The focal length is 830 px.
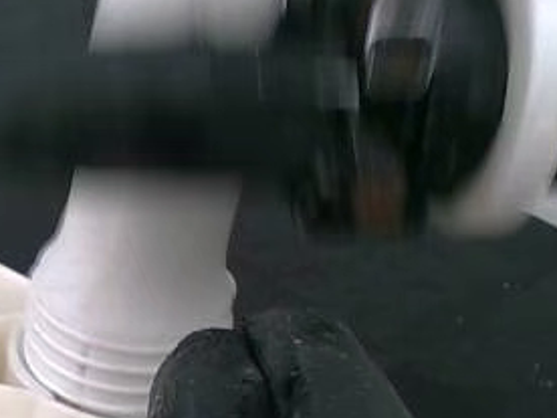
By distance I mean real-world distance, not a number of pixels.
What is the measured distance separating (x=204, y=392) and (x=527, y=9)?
0.369ft

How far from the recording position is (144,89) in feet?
0.508

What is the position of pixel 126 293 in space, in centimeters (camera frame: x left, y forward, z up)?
(3.8, 20.1, -2.1)

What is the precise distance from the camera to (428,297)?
446mm

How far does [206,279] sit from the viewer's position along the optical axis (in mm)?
210

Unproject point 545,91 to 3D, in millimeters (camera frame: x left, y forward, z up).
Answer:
(-49, 157, 21)

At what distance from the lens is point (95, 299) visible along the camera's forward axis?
20.2 cm

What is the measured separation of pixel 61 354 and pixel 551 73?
0.132m

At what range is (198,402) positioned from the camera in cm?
7.3

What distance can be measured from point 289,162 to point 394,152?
0.021 meters

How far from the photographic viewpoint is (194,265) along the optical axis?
20.4 centimetres

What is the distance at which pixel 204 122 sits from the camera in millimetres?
156

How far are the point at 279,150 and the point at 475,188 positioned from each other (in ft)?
0.131

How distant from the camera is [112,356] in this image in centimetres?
20.6

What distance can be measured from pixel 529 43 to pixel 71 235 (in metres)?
0.113

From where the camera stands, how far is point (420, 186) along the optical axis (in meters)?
0.169

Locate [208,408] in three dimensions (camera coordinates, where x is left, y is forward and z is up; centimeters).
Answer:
(0.6, 7.1, -1.8)
